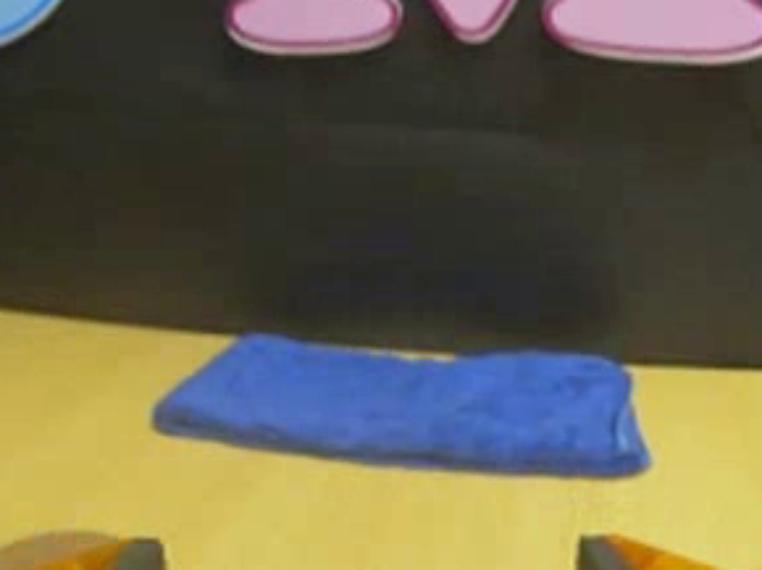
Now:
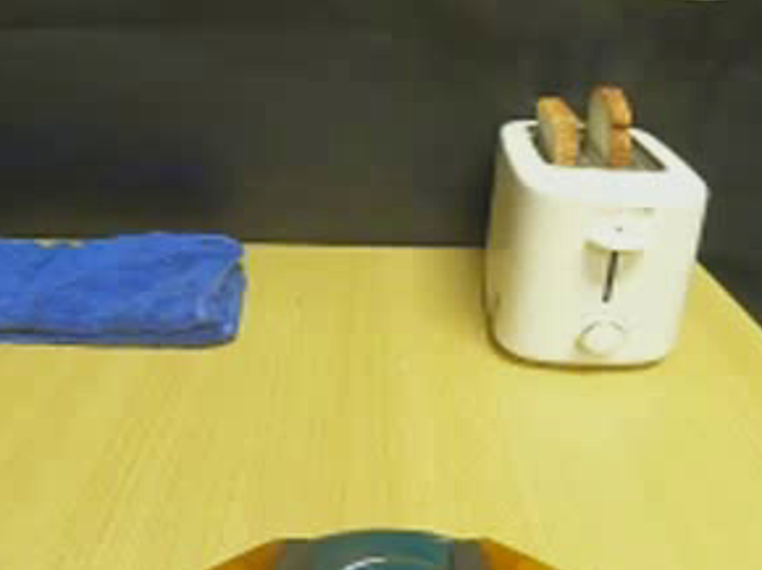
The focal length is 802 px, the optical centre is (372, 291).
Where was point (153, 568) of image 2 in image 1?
out of view
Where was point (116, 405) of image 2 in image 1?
[544, 563]
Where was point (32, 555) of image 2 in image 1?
out of view
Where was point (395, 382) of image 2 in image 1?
out of view
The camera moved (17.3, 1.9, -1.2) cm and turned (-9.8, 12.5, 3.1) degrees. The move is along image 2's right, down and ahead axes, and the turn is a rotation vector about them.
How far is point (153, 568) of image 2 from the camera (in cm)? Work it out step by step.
Match in image 1: out of view, so can't triangulate
Estimated depth ≈ 35.3 cm
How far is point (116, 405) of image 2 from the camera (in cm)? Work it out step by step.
Match in image 1: (544, 563)
Lens distortion: too large to triangulate
Estimated depth ≈ 48.8 cm
